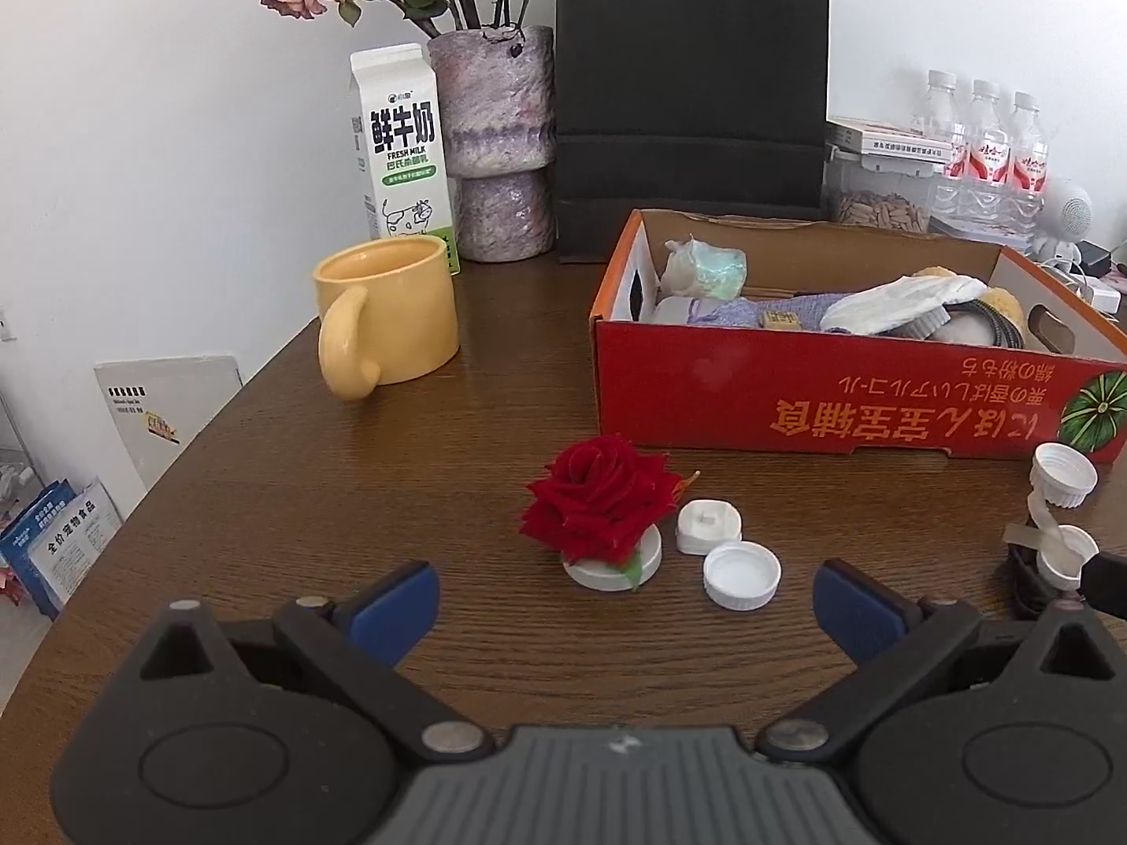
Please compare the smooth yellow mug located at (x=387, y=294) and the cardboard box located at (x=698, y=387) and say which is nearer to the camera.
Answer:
the cardboard box
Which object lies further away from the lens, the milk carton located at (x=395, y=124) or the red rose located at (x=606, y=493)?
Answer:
the milk carton
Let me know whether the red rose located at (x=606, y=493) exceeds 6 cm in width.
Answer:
no
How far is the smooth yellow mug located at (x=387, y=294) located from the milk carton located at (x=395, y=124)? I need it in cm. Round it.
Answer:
approx. 23 cm
